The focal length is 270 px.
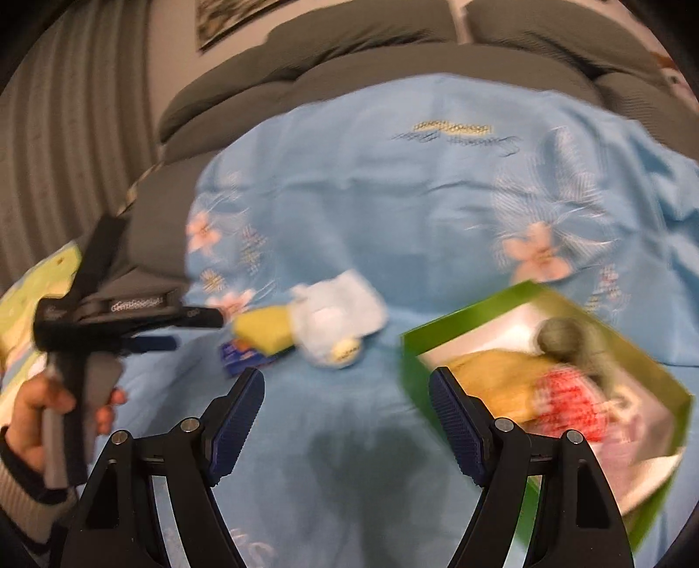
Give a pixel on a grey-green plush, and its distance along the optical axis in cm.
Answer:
(568, 337), 14.7 cm

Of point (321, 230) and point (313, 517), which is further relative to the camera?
point (321, 230)

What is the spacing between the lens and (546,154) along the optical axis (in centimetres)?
22.7

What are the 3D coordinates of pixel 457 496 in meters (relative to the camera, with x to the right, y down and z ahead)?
(0.086, 0.155, 0.155)

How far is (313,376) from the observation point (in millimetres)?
299

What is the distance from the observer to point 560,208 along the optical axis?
228 millimetres

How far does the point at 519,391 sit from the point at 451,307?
0.200 meters

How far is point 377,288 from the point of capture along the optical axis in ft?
1.282

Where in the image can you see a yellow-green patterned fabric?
(26,297)

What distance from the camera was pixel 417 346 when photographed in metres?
0.240

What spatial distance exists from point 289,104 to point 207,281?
46.3cm

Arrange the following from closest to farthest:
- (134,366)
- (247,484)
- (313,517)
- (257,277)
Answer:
1. (313,517)
2. (247,484)
3. (134,366)
4. (257,277)

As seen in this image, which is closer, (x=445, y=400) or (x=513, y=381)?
(x=445, y=400)

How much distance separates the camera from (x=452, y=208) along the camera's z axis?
30.2 centimetres

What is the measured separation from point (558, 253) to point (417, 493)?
294 millimetres

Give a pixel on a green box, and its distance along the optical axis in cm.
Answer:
(441, 345), 25.4 cm

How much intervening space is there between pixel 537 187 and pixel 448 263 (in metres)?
0.155

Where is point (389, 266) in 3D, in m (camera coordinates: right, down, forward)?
(0.058, -0.044, 0.368)

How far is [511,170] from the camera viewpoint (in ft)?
0.846

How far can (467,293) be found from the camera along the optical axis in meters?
0.322
